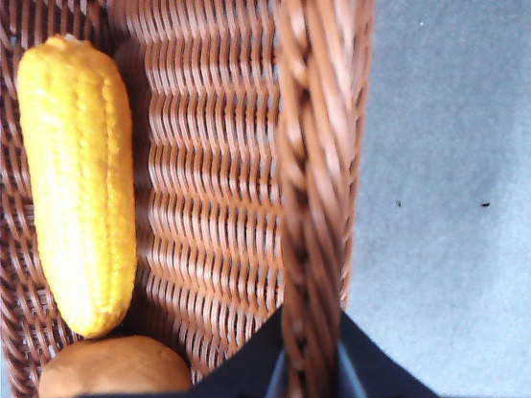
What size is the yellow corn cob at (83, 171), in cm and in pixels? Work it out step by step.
True size: about 13.4 cm
Edge pixels: (64, 37), (106, 334)
Apparent size = sqrt((106 - 64)^2 + (334 - 37)^2) = 300 px
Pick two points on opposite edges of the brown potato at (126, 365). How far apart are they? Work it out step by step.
True size: about 6.4 cm
Edge pixels: (41, 374), (184, 360)
Apparent size = sqrt((184 - 41)^2 + (374 - 360)^2) = 144 px
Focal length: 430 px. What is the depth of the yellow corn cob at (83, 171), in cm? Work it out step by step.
Distance from the camera = focal length * true size / apparent size = 430 * 13.4 / 300 = 19.2 cm
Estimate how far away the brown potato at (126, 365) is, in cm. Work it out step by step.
Distance from the camera = focal length * true size / apparent size = 430 * 6.4 / 144 = 19.1 cm
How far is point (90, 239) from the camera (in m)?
0.191
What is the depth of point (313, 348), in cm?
10.1
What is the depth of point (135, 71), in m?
0.204
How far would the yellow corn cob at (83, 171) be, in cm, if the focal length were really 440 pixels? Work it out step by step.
Distance from the camera = focal length * true size / apparent size = 440 * 13.4 / 300 = 19.7 cm
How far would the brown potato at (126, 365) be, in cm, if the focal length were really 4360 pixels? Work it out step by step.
Distance from the camera = focal length * true size / apparent size = 4360 * 6.4 / 144 = 193.8 cm
